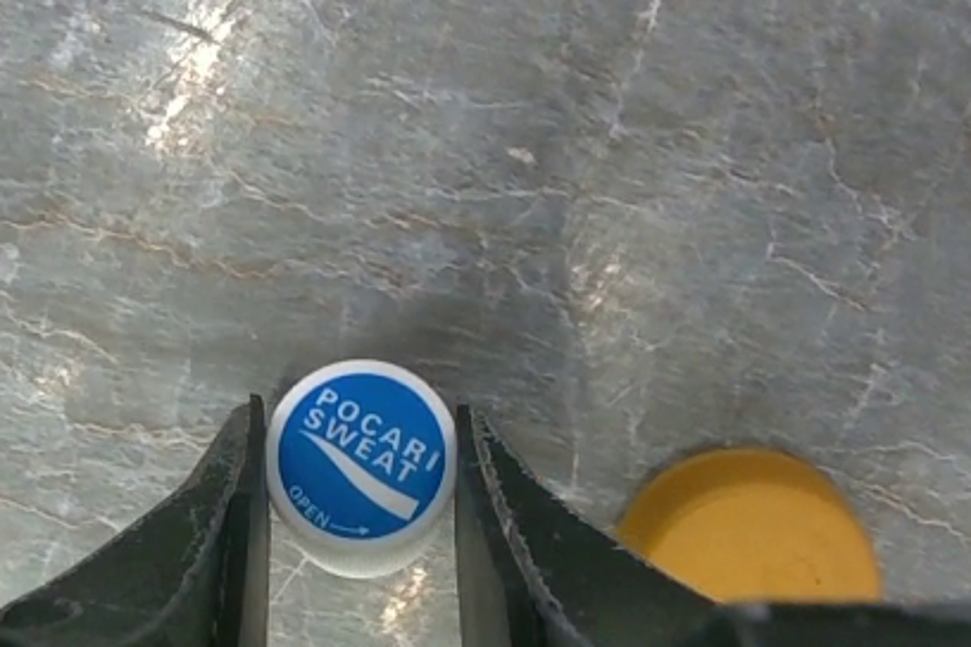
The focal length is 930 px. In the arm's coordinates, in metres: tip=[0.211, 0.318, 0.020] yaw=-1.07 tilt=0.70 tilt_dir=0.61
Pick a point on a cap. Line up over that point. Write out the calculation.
Cap: pixel (358, 436)
Going straight down, the gripper lands at: (371, 431)
Error right in the picture: about 0.001 m
Error up in the picture: about 0.005 m
Picture right, in the arm's axes = (cos(yaw), sin(yaw)) = (cos(-1.07), sin(-1.07)) = (0.480, -0.877)
Picture up, in the arm's axes = (-sin(yaw), cos(yaw)) = (0.877, 0.480)
Move = error right * picture right + error up * picture up = 0.001 * (0.480, -0.877) + 0.005 * (0.877, 0.480) = (0.005, 0.002) m
Target = tip + move = (0.211, 0.318) + (0.005, 0.002) = (0.216, 0.320) m
Length of the move = sqrt(0.005^2 + 0.002^2) = 0.005 m
Already lined up (within 0.02 m)? 0.005 < 0.02, so yes
